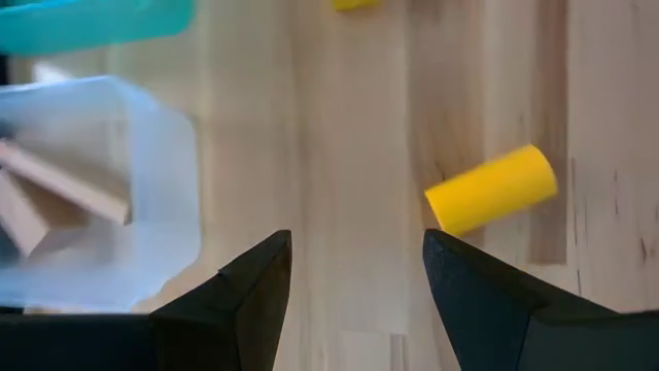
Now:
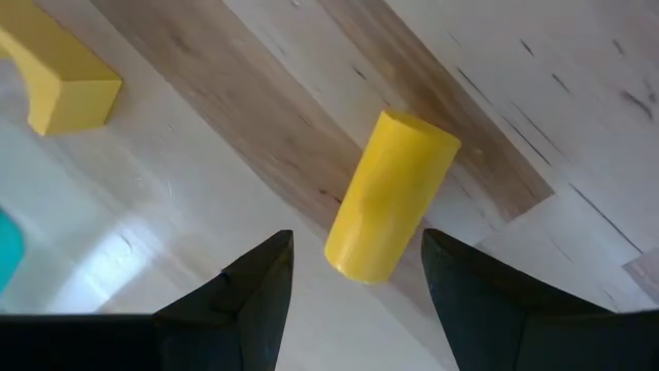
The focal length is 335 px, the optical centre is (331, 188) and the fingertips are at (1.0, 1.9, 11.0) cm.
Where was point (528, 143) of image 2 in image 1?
[575, 226]
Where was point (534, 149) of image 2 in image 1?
[575, 231]
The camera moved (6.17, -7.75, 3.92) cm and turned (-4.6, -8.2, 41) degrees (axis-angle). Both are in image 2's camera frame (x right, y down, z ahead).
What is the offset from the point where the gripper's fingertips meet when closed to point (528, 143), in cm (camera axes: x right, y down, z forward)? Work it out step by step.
In image 1: (575, 226)
Lens distortion: small
Without the rotation = (575, 226) rotated by (4.6, 8.2, -41) degrees = (607, -7)
Shift in y = -7 - 143 = -150 px
Pixels from centre = -7 - 188 = -195 px
Depth = (focal length * move down - pixels from centre * move ahead) / shift = (335 * (-7.75) - (-195) * 3.92) / (-150) = (-2596.25 - (-764.4)) / (-150) = -1831.85 / (-150) = 12.2 cm
Right of the camera = (x - centre x) * depth / focal length = (528 - 331) * 12.2 / 335 = 7.2 cm
Down from the camera = (y - centre y) * depth / focal length = (143 - 188) * 12.2 / 335 = -1.6 cm
From the fingertips = (right, down, depth) - fingertips = (7.2, -1.6, 12.2) - (1.0, 1.9, 11.0) = (6.2, -3.5, 1.2) cm
Would the fingertips close on that exact spot? no
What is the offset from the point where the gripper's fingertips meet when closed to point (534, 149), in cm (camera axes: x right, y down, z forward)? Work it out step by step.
In image 1: (575, 231)
Lens distortion: small
Without the rotation = (575, 231) rotated by (4.6, 8.2, -41) degrees = (611, -2)
Shift in y = -2 - 149 = -151 px
Pixels from centre = -2 - 188 = -190 px
Depth = (focal length * move down - pixels from centre * move ahead) / shift = (335 * (-7.75) - (-190) * 3.92) / (-151) = (-2596.25 - (-744.8)) / (-151) = -1851.45 / (-151) = 12.3 cm
Right of the camera = (x - centre x) * depth / focal length = (534 - 331) * 12.3 / 335 = 7.5 cm
Down from the camera = (y - centre y) * depth / focal length = (149 - 188) * 12.3 / 335 = -1.4 cm
From the fingertips = (right, down, depth) - fingertips = (7.5, -1.4, 12.3) - (1.0, 1.9, 11.0) = (6.5, -3.3, 1.3) cm
Would the fingertips close on that exact spot? no
